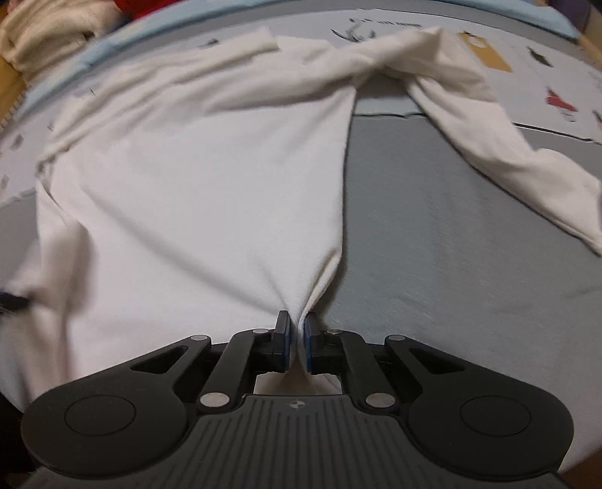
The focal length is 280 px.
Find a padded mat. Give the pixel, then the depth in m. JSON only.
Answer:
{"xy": [451, 233], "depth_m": 0.191}

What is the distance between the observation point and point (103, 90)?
12.64 inches

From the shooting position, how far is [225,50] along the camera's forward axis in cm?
33.7

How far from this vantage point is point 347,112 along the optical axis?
244 mm

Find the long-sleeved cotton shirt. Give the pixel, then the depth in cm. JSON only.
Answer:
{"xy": [196, 180], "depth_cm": 23.1}

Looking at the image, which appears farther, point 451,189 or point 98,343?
point 451,189

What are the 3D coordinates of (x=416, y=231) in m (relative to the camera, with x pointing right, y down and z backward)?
(0.087, -0.017, -0.196)

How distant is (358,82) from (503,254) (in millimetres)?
213

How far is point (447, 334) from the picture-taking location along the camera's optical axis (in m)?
0.16

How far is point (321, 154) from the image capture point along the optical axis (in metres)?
0.23

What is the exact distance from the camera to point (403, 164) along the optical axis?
22.0cm

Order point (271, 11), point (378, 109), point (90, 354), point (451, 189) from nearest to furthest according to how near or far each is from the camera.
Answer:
point (90, 354) → point (451, 189) → point (378, 109) → point (271, 11)

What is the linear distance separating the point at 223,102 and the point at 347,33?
9.18 inches

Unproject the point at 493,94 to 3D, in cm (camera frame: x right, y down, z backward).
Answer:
(23.5, -19.2, -24.0)

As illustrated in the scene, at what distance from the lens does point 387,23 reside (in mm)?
327

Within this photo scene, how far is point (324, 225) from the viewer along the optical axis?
0.20 metres

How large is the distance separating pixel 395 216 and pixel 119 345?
8.72 inches

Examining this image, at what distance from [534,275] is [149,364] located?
253 millimetres

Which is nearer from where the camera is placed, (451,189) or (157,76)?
(451,189)

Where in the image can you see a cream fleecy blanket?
[41,34]
